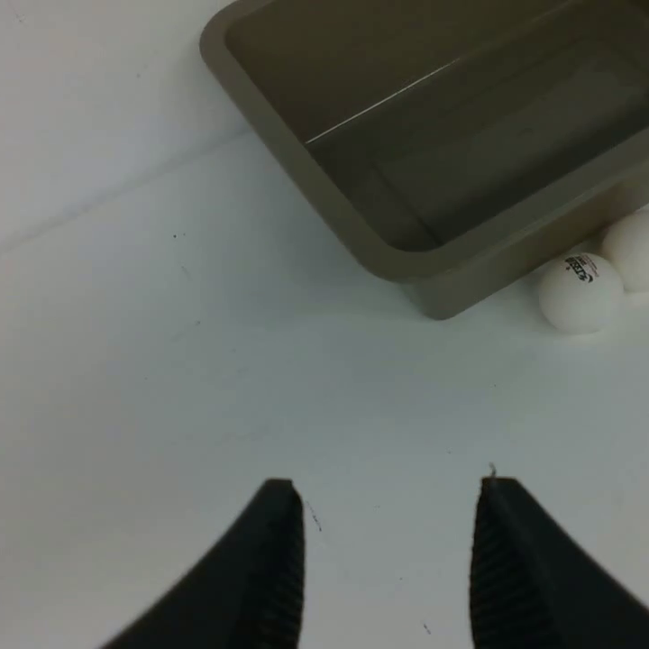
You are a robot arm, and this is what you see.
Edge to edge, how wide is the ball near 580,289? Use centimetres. ~3.9 cm.
